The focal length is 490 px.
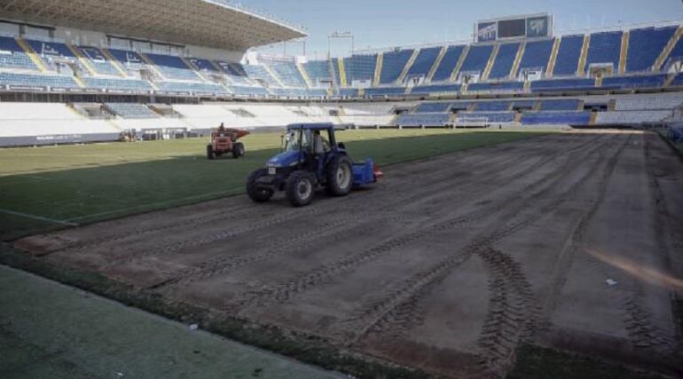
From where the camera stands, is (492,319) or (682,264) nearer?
(492,319)

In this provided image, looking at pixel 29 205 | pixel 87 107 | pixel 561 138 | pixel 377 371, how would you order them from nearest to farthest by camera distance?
1. pixel 377 371
2. pixel 29 205
3. pixel 561 138
4. pixel 87 107

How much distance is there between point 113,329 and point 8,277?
110 inches

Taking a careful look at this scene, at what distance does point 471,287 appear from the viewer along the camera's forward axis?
6.15m

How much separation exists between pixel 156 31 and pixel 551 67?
5291 centimetres

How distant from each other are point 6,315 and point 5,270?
6.70 feet

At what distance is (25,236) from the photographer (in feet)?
29.0

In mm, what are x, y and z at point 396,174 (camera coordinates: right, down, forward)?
(1970, -545, 17625)

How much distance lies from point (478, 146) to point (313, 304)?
2745 centimetres

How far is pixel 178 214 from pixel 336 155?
13.7 feet

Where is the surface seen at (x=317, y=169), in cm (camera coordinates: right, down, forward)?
(-62, -52, 1234)

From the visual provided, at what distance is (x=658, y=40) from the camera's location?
2542 inches

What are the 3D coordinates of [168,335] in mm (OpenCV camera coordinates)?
(-1736, 1465, 4887)

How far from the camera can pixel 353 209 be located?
36.7ft

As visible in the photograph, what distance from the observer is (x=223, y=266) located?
7121 millimetres

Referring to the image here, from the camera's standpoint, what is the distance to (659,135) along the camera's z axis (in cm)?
4097

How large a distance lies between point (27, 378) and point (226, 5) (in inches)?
2157

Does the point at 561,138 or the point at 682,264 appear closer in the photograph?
the point at 682,264

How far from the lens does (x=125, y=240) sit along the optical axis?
8641mm

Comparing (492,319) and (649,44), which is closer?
(492,319)

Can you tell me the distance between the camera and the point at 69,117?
4425cm

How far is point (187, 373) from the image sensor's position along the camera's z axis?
4164 millimetres

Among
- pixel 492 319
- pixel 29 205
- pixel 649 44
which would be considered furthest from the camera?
pixel 649 44
